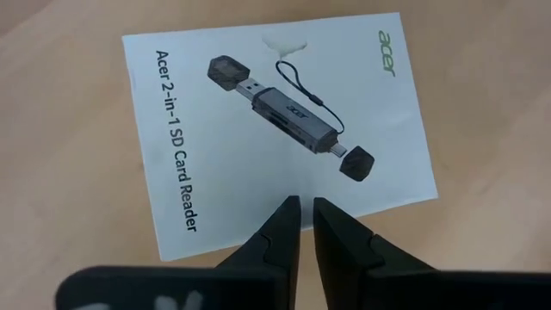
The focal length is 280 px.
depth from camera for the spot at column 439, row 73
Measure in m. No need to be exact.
0.13
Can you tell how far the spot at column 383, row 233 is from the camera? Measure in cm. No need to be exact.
12
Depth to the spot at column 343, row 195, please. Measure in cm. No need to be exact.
11
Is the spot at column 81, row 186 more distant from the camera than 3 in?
yes
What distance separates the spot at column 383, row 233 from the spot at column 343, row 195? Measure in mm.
30
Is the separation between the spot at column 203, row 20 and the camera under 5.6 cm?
no
